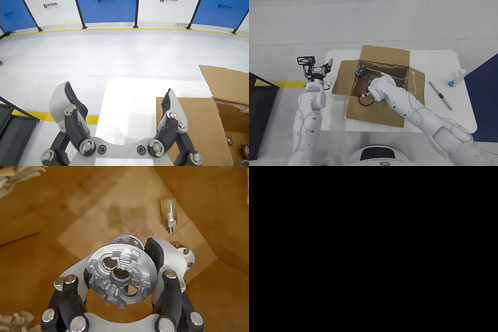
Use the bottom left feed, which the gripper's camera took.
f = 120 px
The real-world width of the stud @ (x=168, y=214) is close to 3 cm.
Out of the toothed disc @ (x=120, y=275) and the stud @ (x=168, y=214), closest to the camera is the toothed disc.
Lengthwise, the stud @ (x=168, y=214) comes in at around 6 cm.
